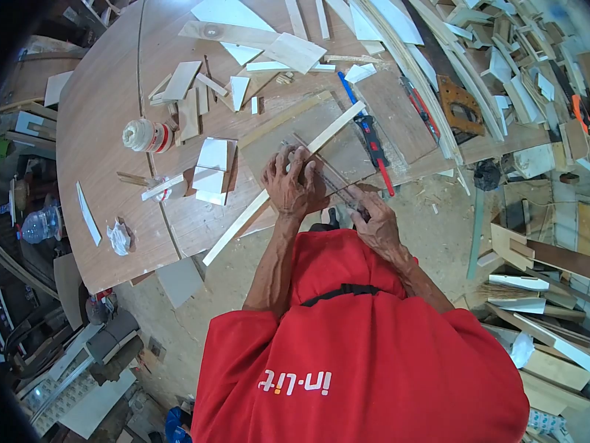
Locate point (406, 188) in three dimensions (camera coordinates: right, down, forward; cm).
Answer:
(62.7, -19.3, 117.5)

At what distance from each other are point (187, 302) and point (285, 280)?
57.72 inches

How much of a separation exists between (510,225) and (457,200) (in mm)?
570

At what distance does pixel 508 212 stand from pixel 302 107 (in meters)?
1.644

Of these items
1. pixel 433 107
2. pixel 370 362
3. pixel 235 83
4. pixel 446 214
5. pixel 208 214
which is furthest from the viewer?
pixel 446 214

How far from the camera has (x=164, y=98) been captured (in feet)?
1.603

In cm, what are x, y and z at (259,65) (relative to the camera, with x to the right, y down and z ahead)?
(-9.3, -35.9, 43.1)

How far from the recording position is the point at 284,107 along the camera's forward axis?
1.551ft

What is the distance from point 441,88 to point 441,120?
0.270ft

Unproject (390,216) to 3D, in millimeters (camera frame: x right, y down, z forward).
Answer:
(181, -11, 405)

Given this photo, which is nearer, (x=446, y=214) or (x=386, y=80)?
(x=386, y=80)

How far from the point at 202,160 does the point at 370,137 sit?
387 millimetres

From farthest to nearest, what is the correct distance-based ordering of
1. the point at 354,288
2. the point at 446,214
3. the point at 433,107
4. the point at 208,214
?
the point at 446,214
the point at 208,214
the point at 433,107
the point at 354,288

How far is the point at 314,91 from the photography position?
1.490ft

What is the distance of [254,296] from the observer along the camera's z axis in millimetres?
378

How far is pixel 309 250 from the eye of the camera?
52.0 cm

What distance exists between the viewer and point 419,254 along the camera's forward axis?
125.5cm

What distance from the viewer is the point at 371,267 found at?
397mm

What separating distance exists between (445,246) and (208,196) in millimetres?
1360

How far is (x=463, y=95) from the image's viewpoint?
358 millimetres

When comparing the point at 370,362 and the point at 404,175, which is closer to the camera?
the point at 370,362

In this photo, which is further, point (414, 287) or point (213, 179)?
point (213, 179)

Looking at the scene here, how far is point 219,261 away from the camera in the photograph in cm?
141.7
